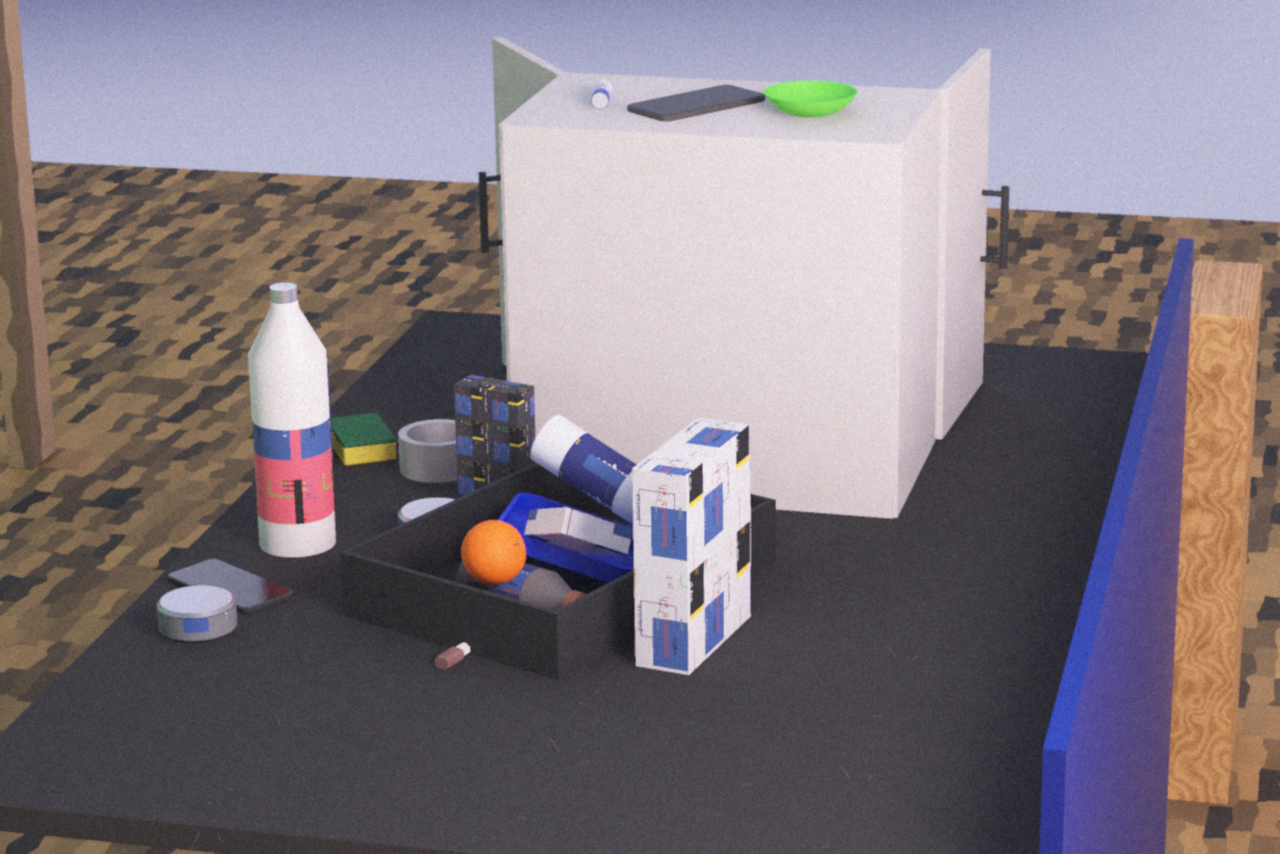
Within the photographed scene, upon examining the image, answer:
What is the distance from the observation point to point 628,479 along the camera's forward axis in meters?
3.432

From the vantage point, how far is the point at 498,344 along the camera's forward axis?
4.251m

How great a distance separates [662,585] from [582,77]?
0.865 meters

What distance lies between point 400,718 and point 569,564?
329mm

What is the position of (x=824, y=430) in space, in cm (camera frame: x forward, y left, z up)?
(359.2, -21.6, -0.4)

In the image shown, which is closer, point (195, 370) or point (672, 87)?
point (672, 87)

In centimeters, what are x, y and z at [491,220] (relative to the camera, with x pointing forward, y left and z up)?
(790.6, 38.3, 53.3)

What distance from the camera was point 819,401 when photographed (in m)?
3.582

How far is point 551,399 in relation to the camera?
3.668m

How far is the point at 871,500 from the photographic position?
360.6 centimetres

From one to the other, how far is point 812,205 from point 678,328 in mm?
225

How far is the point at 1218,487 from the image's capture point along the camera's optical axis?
14.932 feet

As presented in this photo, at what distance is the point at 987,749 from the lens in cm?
301.7

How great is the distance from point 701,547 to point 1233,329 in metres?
1.537

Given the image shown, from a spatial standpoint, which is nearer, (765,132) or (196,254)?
(765,132)

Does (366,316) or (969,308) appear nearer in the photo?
(969,308)

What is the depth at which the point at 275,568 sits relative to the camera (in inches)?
137.38
